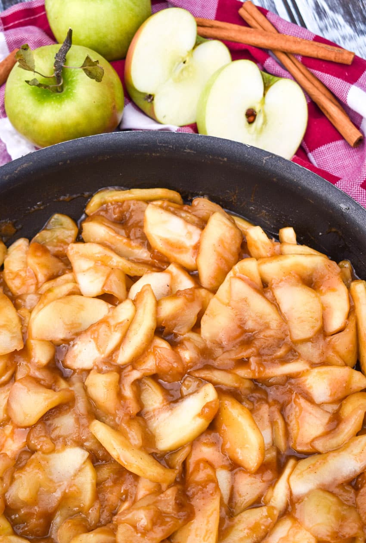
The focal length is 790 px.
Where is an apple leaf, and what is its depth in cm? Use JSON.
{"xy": [42, 85], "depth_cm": 43.9}
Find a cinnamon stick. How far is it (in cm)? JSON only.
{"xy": [271, 40], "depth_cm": 50.5}
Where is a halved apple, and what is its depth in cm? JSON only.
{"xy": [171, 66], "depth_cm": 48.7}
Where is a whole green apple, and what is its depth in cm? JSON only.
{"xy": [65, 104], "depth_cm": 44.9}
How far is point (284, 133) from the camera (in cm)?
49.2
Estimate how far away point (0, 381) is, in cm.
38.1
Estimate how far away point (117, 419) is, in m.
0.371
